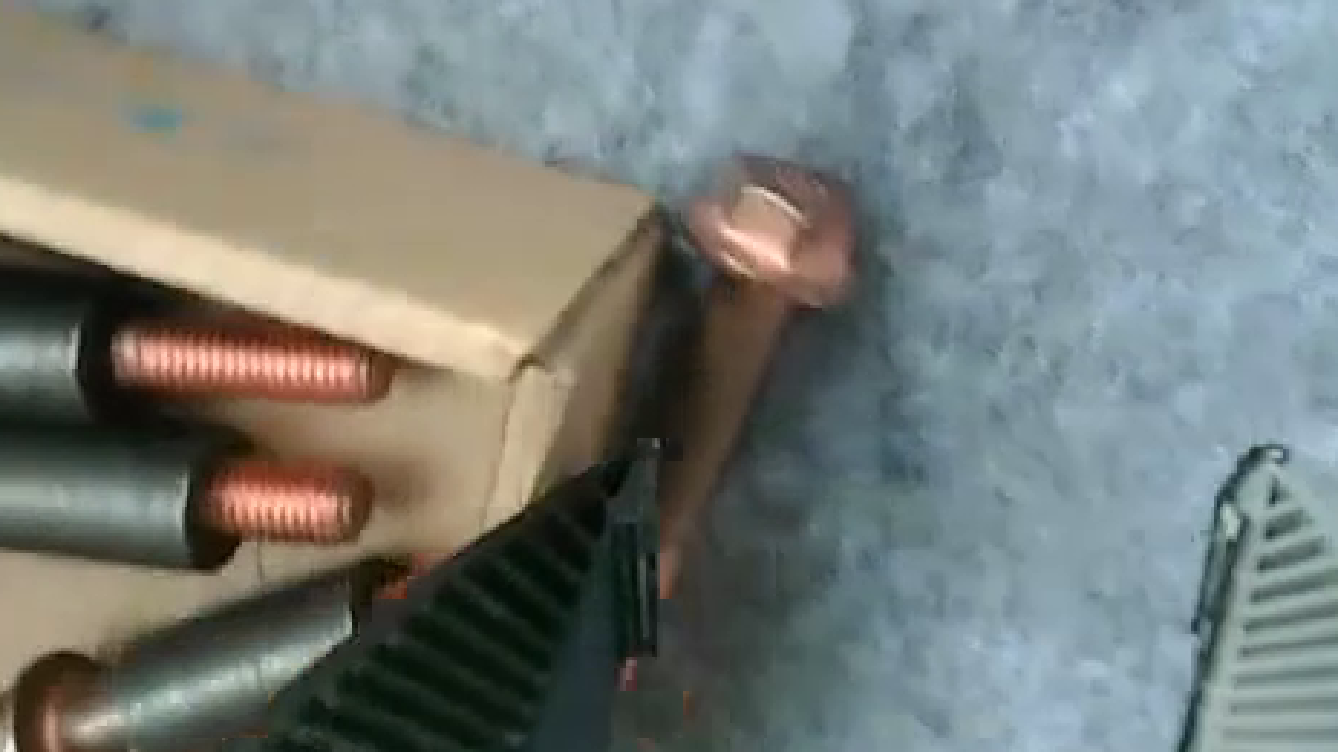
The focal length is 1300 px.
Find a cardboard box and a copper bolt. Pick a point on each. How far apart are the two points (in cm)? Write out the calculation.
Cardboard box: at (494, 269), depth ≈ 11.4 cm
Copper bolt: at (258, 361), depth ≈ 15.0 cm
Gap in the image plane ≈ 3.5 cm
Depth gap = 15.0 − 11.4 = 3.6 cm
Distance = √(gap in the image plane² + depth gap²) = √(3.5² + 3.6²) = 5.0 cm
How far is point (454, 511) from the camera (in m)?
0.164
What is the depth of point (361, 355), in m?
0.151
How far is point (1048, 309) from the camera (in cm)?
14.7
